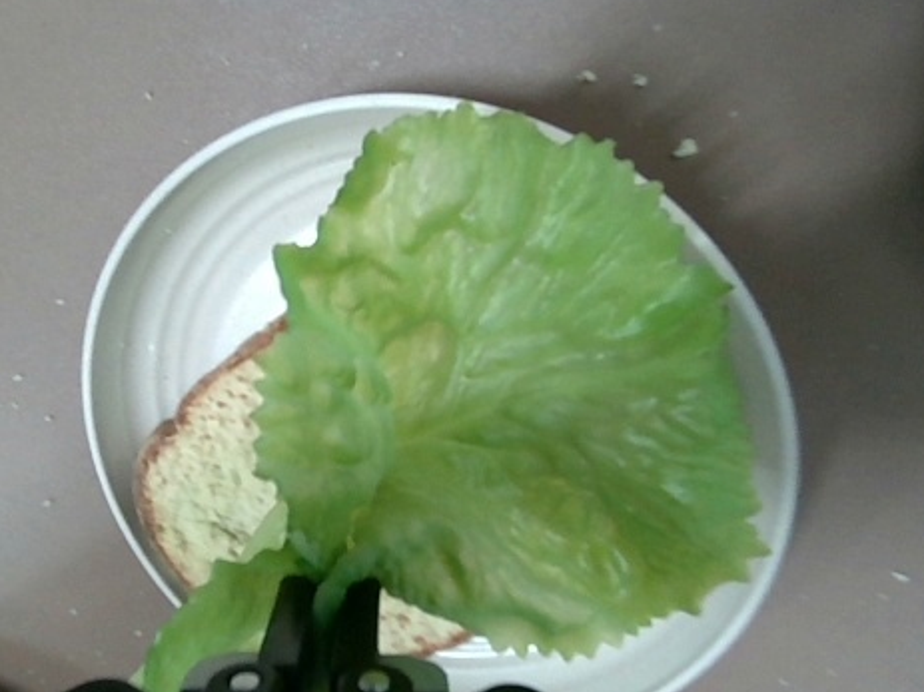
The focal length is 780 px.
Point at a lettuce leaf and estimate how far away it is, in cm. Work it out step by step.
Position in the image: (511, 391)
Opposite edges: (400, 119), (454, 622)
Span in pixels = sqrt((454 - 400)^2 + (622 - 119)^2) = 506 px
Actual span: about 10.5 cm
Distance from the camera = focal length * actual span / span in pixels = 780 * 10.5 / 506 = 16.2 cm
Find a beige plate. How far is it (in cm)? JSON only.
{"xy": [172, 290], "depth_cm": 22.6}
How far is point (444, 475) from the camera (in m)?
0.16
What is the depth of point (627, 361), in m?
0.16
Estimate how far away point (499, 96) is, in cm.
19.7
